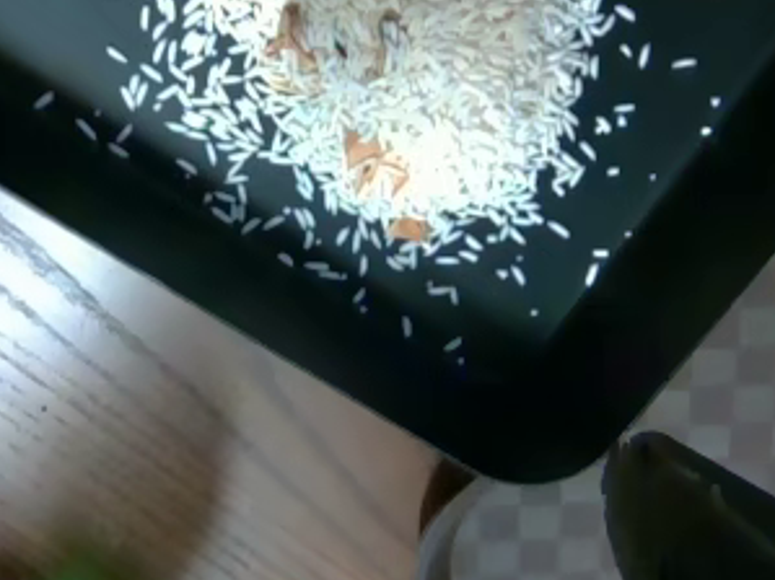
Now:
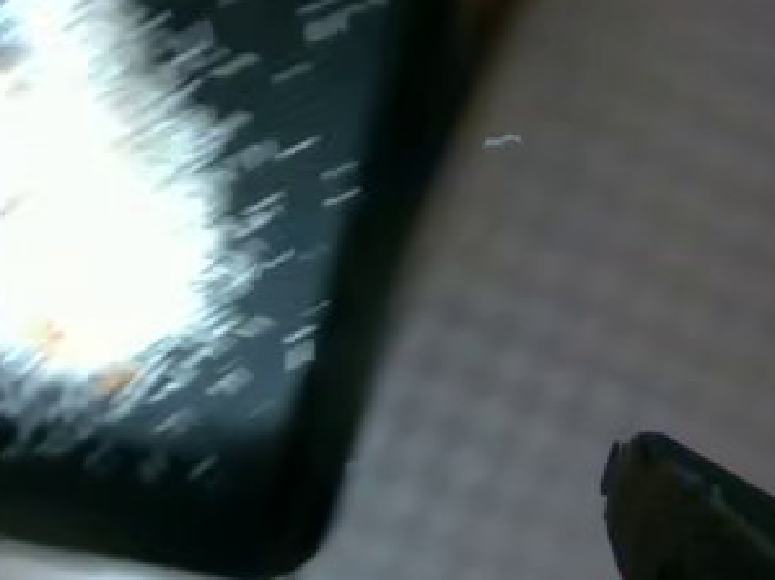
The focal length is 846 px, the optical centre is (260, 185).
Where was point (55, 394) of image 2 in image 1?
[351, 220]
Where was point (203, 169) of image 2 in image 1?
[576, 52]
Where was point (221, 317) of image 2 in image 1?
[539, 204]
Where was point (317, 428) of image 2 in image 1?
[595, 347]
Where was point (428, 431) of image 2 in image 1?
[683, 391]
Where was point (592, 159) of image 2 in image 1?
out of view
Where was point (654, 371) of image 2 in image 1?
out of view
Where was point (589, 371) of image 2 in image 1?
out of view
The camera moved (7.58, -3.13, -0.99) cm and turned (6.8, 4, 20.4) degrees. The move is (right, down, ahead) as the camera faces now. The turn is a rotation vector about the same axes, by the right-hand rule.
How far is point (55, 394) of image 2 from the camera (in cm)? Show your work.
In image 1: (351, 220)
Lens distortion: small
With the camera's turn undone = (351, 220) rotated by (-6.8, -4, -20.4) degrees = (318, 295)
Shift in x = 318 − 55 = 263 px
Pixels from centre = 318 − 260 = 58 px
Depth = (focal length × move right − pixels from centre × move ahead) ÷ shift = (846 × 7.58 − 58 × (-0.99)) ÷ 263 = (6412.68 − (-57.42)) ÷ 263 = 6470.1 ÷ 263 = 24.6 cm
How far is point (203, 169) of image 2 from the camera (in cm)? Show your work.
In image 1: (576, 52)
Lens distortion: small
With the camera's turn undone = (576, 52) rotated by (-6.8, -4, -20.4) degrees = (461, 66)
Shift in x = 461 − 203 = 258 px
Pixels from centre = 461 − 260 = 201 px
Depth = (focal length × move right − pixels from centre × move ahead) ÷ shift = (846 × 7.58 − 201 × (-0.99)) ÷ 258 = (6412.68 − (-198.99)) ÷ 258 = 6611.67 ÷ 258 = 25.6 cm
